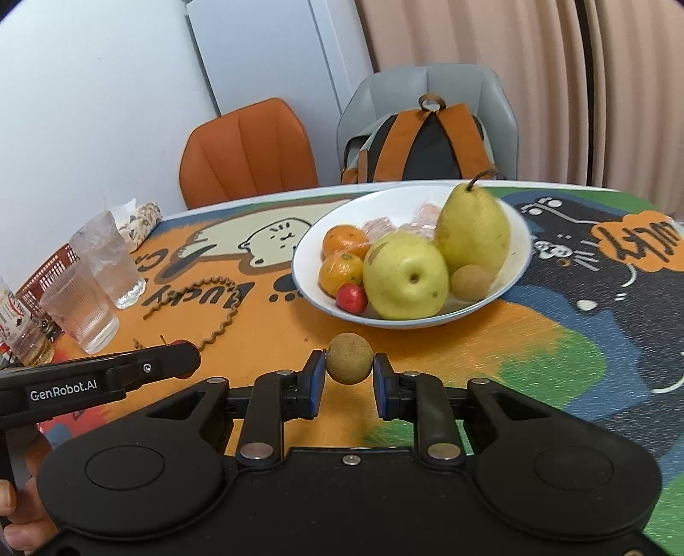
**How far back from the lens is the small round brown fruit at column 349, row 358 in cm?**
13.3 centimeters

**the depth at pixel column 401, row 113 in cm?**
69.3 centimeters

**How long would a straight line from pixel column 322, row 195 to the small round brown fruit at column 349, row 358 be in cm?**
39.2 centimeters

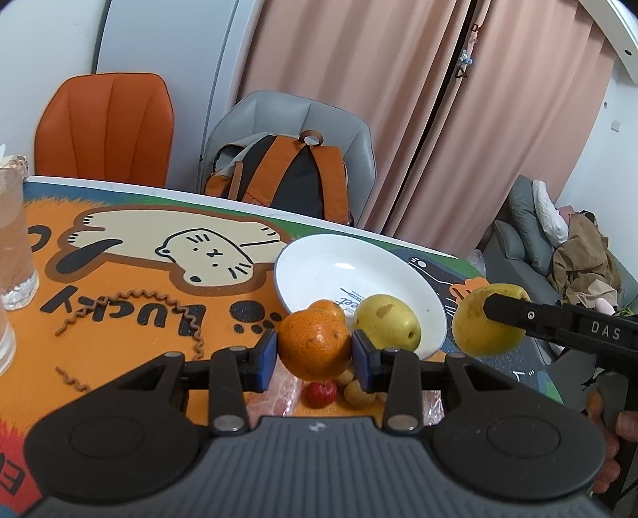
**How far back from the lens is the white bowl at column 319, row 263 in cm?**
37.0 centimeters

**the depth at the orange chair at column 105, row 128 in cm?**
69.9 centimeters

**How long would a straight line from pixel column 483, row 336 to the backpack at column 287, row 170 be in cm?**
61.7 centimeters

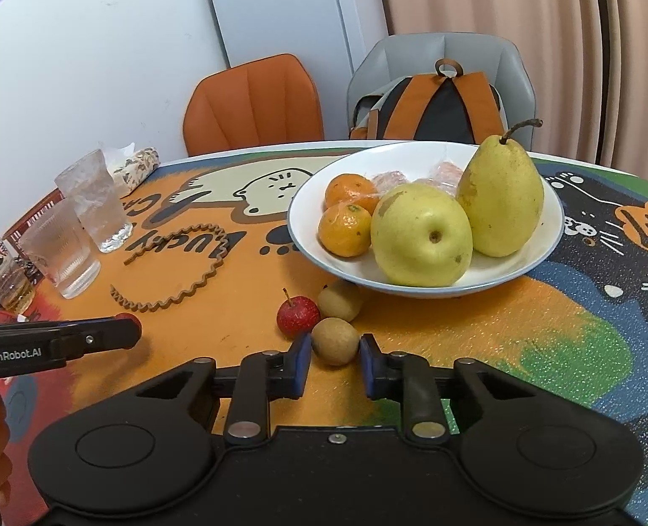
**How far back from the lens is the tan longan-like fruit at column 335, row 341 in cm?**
14.5 centimeters

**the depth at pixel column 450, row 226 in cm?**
14.7 centimeters

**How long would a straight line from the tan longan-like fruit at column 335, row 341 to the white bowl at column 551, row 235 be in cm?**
14.8 centimeters

